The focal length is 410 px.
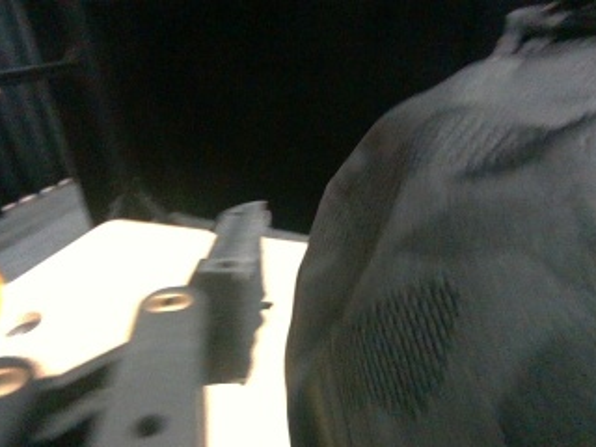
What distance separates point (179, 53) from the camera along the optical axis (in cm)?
105.6

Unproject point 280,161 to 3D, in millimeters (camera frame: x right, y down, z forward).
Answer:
(-46, -163, 1055)

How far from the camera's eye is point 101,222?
62.31 inches

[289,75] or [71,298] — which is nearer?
[71,298]

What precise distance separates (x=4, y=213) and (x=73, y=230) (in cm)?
54.4

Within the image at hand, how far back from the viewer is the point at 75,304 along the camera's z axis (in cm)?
49.0

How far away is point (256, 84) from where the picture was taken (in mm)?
996

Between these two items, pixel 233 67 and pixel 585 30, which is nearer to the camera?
pixel 585 30

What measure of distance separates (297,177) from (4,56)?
1.972 meters

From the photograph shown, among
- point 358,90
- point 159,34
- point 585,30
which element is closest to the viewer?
point 585,30

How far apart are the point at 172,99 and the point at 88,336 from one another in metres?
0.848

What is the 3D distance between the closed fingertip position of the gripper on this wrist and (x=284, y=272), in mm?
424

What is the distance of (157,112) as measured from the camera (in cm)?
118.2

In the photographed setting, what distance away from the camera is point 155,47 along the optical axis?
1.081m

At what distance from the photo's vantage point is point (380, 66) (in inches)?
33.08

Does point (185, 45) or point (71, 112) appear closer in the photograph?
point (185, 45)

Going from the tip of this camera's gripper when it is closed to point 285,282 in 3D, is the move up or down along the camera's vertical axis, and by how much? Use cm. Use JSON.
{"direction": "down", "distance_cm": 6.7}

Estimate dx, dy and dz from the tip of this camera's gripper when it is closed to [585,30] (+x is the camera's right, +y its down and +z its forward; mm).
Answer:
(132, -102, 84)

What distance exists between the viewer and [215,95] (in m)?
1.067

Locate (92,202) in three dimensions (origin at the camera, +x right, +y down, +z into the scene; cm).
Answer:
(-78.7, -8.2, 153.6)

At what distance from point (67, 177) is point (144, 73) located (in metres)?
1.768

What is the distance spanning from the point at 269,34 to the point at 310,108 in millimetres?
191

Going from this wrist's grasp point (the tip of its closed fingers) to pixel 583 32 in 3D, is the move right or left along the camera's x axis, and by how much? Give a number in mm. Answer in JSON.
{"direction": "right", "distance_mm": 132}

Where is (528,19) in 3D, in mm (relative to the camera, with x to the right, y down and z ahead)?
(124, -110, 217)

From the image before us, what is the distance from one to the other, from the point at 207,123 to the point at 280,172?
9.93 inches

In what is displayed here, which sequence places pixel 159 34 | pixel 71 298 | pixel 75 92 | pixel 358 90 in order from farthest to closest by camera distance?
pixel 75 92 → pixel 159 34 → pixel 358 90 → pixel 71 298

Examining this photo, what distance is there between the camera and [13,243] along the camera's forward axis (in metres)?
1.915
